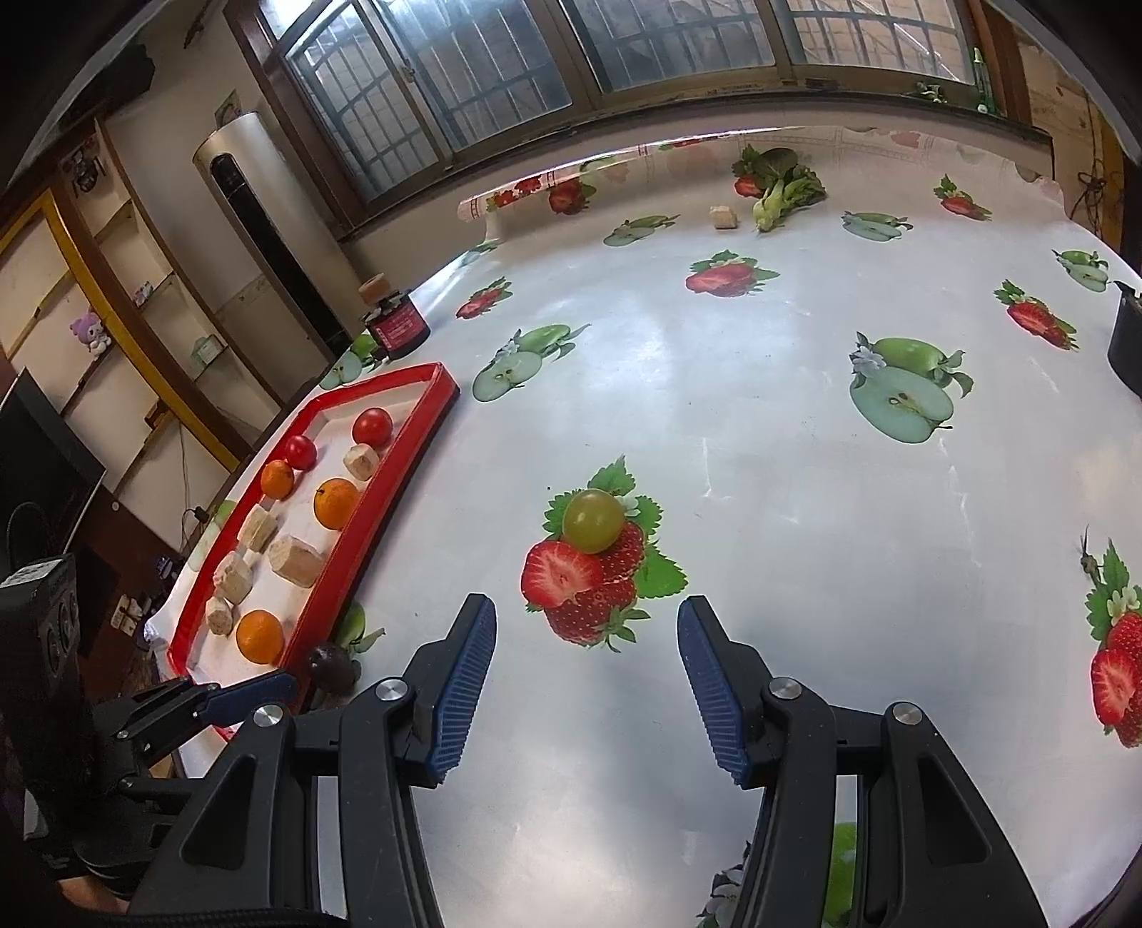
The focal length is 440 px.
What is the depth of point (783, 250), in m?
0.310
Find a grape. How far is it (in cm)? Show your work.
Pixel: (591, 519)
Edge pixels: (578, 550), (607, 493)
Size in the image = sqrt((607 - 578)^2 + (550 - 493)^2) = 64 px
True size: about 2.7 cm
Depth = focal length * true size / size in the image = 440 * 2.7 / 64 = 18.6 cm
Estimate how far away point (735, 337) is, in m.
0.254
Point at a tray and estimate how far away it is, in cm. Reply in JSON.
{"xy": [400, 472], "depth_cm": 26.6}
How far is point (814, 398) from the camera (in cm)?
20.3
